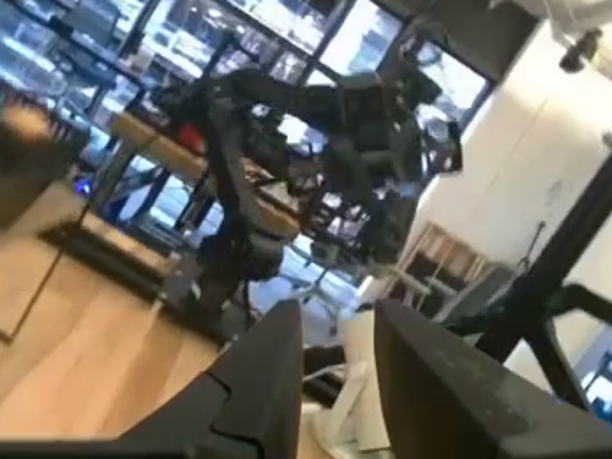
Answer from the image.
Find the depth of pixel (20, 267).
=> 2.0 ft
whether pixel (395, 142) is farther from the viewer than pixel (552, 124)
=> no
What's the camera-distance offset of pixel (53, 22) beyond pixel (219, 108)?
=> 11.6 ft
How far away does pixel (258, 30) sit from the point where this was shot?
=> 15.2 ft
